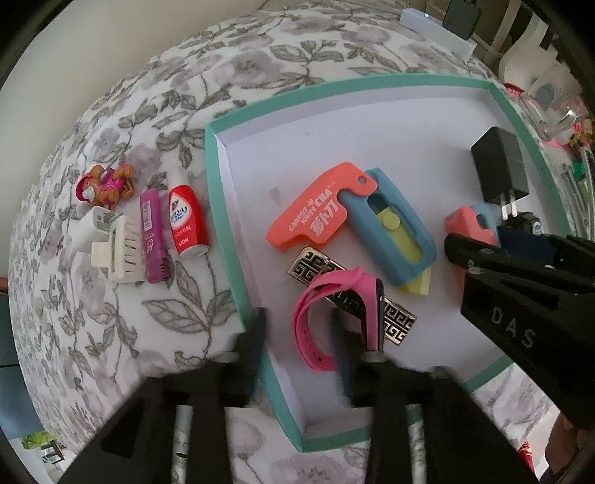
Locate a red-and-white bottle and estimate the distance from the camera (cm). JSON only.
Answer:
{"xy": [186, 220], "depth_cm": 14.3}

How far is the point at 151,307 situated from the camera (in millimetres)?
159

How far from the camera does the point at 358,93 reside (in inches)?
5.66

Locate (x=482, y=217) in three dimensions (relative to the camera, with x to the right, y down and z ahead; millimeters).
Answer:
(127, -26, 116)

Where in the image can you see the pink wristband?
[327, 316]

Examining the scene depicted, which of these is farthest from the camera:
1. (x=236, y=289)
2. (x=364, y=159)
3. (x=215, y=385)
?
(x=364, y=159)

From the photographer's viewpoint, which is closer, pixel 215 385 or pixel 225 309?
pixel 215 385

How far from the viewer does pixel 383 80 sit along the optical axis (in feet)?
0.43

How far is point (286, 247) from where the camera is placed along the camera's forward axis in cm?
13.3

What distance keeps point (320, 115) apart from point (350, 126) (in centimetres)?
2.6

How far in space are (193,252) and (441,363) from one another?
192mm

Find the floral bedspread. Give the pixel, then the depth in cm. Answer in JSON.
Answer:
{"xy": [156, 112], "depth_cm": 18.9}

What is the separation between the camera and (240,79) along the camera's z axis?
0.18 m

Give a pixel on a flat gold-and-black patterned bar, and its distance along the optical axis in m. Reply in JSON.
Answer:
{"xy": [398, 324], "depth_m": 0.120}

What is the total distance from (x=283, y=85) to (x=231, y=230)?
0.498ft

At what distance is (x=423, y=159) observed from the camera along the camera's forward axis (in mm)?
145

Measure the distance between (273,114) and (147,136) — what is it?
0.15 meters

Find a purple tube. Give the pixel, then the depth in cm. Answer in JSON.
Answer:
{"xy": [152, 235], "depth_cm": 15.6}

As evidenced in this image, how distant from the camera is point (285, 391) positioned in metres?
0.13

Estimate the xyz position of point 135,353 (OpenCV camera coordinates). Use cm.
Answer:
(-14.6, 8.9, 15.5)

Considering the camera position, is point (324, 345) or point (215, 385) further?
point (324, 345)

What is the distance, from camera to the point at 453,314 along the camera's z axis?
128mm
